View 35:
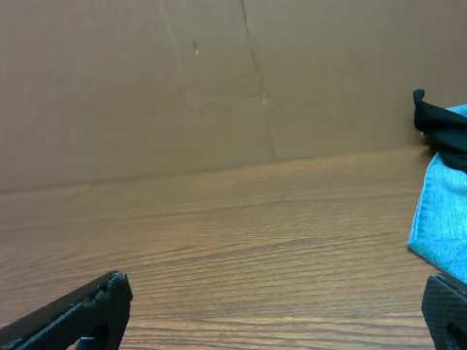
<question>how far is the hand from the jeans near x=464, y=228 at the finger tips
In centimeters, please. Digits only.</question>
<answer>34.0</answer>
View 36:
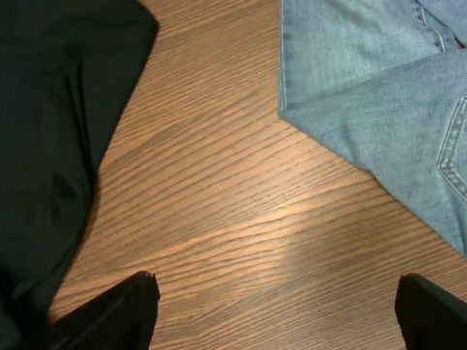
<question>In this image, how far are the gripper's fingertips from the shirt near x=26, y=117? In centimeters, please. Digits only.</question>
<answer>40.2</answer>
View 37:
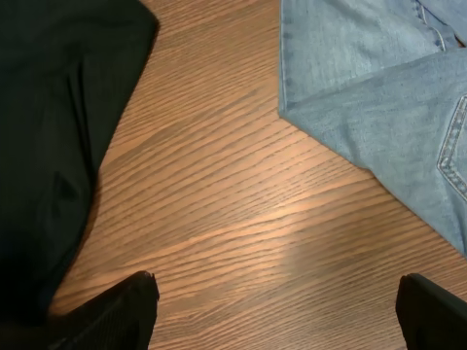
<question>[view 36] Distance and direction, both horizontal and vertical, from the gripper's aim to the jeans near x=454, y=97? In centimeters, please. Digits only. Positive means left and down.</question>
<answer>[-15.6, -1.7]</answer>
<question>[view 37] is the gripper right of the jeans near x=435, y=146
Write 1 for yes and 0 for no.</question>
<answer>0</answer>
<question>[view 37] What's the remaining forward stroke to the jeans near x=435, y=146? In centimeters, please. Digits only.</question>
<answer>19.3</answer>
